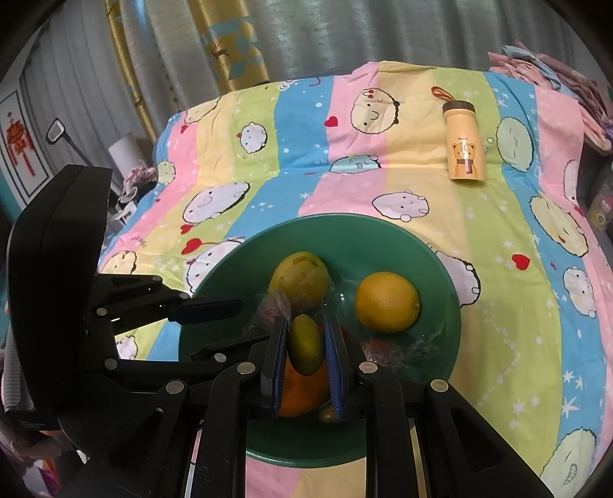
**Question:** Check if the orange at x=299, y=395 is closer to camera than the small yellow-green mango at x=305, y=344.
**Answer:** No

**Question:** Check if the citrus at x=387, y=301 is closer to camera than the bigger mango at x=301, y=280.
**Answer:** Yes

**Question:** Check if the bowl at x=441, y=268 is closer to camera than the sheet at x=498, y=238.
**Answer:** Yes

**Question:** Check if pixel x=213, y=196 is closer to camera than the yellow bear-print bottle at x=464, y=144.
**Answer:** No

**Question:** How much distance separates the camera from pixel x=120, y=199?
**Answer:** 677 millimetres

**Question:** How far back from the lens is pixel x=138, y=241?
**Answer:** 460 millimetres

